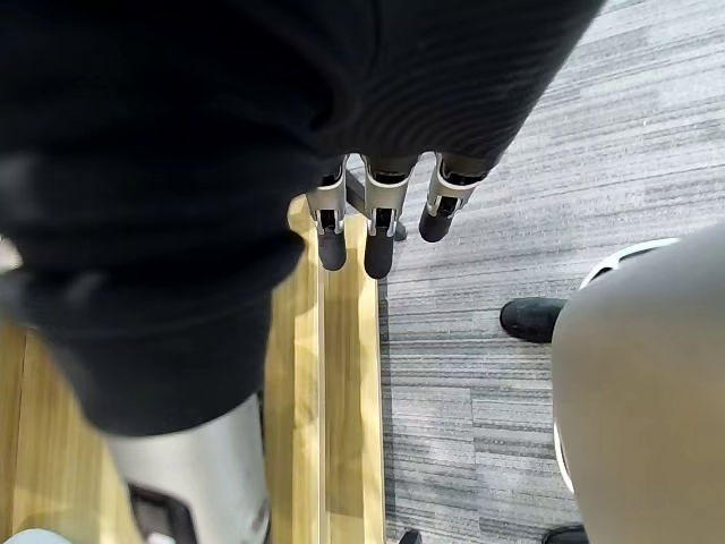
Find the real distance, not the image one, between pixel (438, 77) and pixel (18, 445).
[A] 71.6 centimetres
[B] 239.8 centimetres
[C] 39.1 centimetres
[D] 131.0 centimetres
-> C
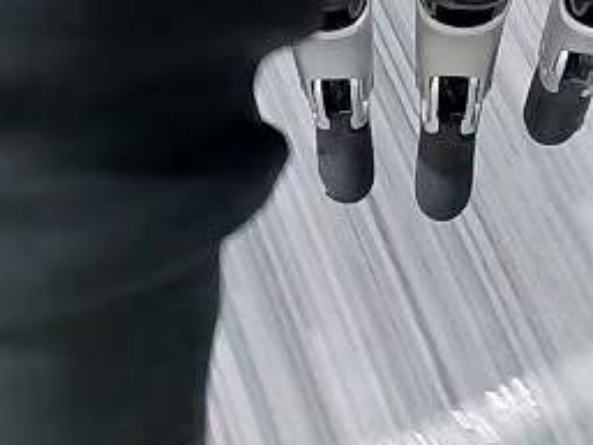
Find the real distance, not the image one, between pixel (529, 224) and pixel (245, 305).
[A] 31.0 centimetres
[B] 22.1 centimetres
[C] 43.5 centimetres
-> A
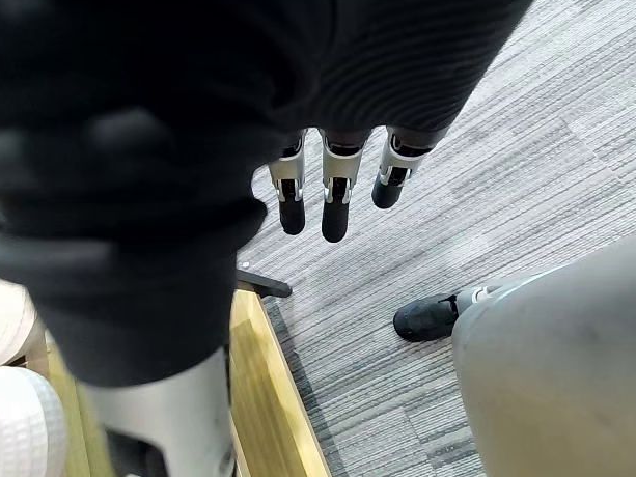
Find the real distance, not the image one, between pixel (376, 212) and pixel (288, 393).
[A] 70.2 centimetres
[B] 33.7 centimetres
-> B
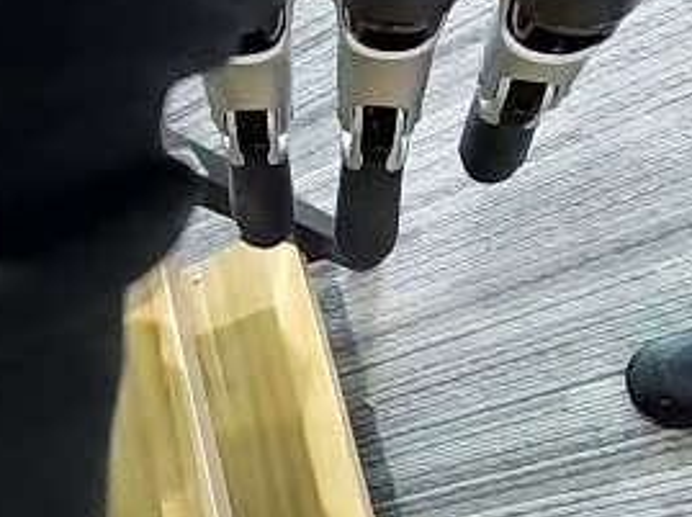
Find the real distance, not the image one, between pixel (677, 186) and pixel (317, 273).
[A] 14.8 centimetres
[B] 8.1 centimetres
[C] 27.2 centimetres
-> C
